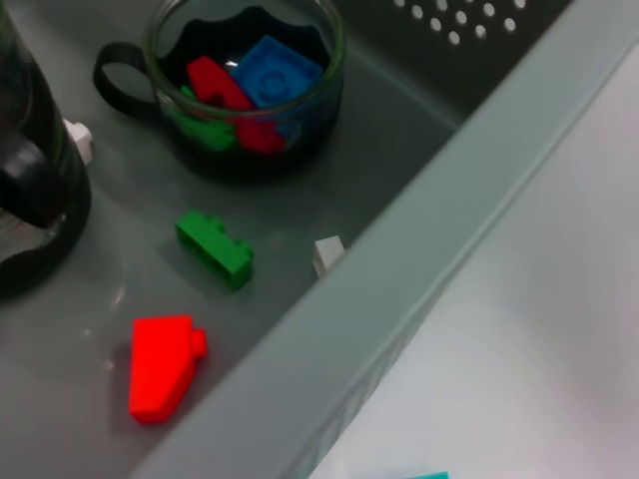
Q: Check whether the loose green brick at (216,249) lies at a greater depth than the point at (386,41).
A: No
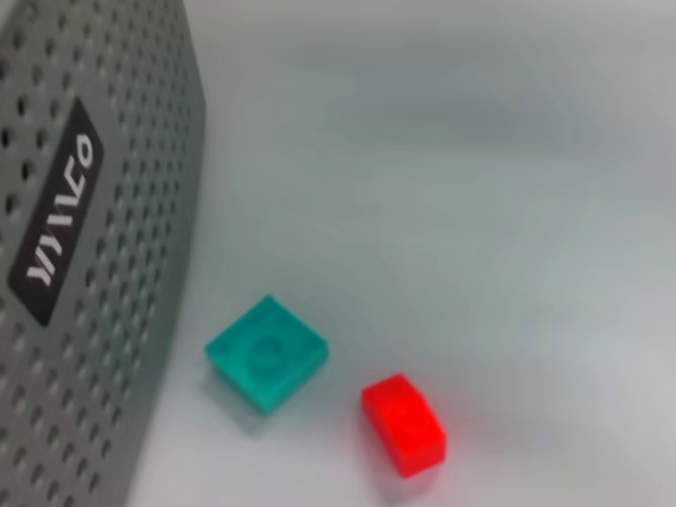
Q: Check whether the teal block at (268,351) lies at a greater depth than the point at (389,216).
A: No
